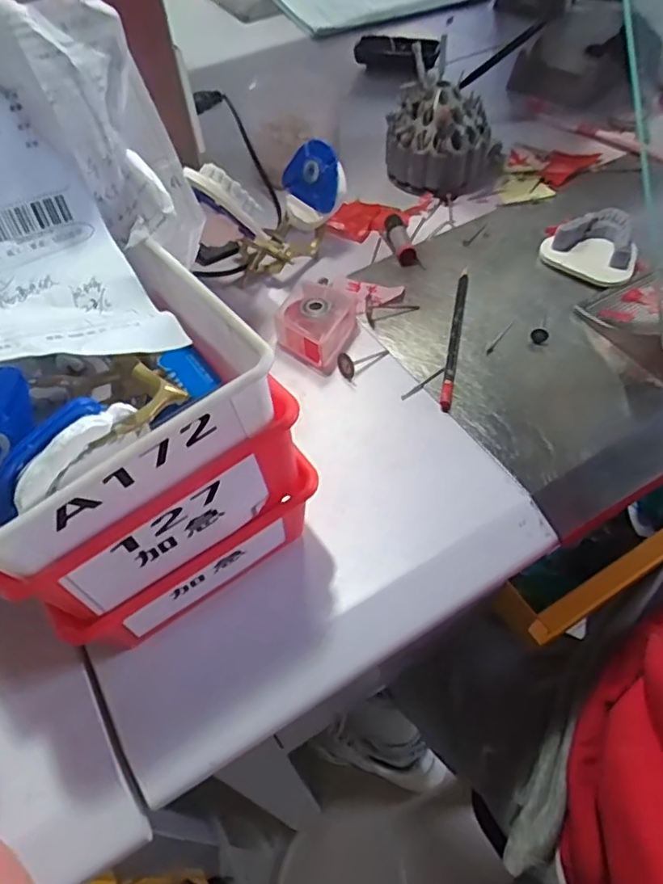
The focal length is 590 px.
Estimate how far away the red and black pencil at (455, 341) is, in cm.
48.5
